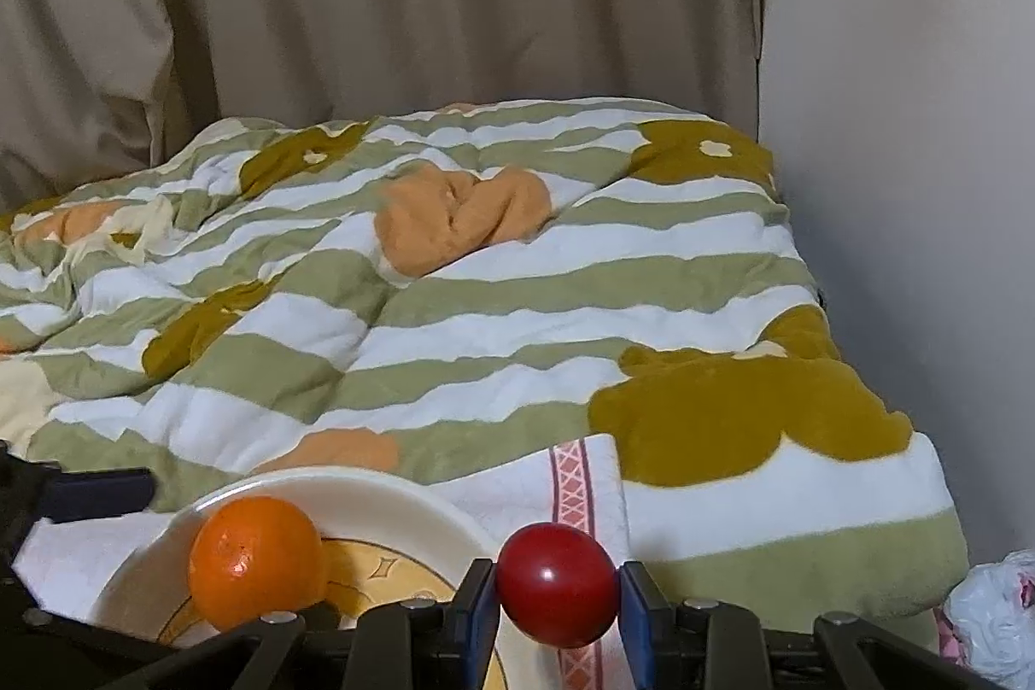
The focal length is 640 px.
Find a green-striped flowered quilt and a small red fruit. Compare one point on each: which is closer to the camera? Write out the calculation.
Green-striped flowered quilt: at (418, 276), depth: about 71.1 cm
Small red fruit: at (558, 596), depth: about 12.6 cm
Depths: 12.6 < 71.1
Closer: small red fruit
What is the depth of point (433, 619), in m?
0.103
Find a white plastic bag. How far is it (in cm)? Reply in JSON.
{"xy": [1011, 622], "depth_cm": 44.7}
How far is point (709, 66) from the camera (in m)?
1.109
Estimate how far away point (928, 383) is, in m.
0.674
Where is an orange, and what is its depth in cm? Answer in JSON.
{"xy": [257, 564], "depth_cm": 20.8}
